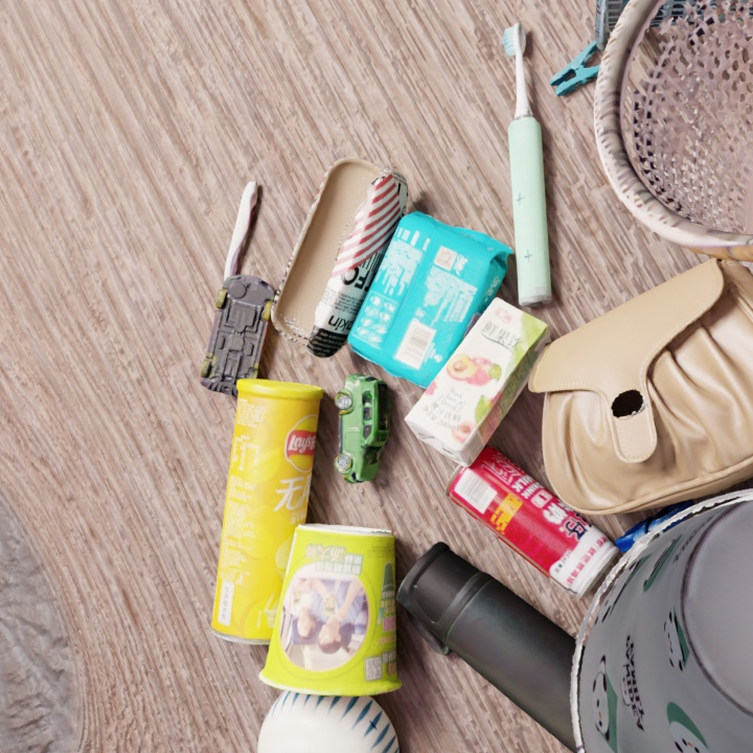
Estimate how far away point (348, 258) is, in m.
0.747
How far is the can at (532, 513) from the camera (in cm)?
73.7
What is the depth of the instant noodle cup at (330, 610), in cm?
76.7
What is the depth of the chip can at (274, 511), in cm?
80.3
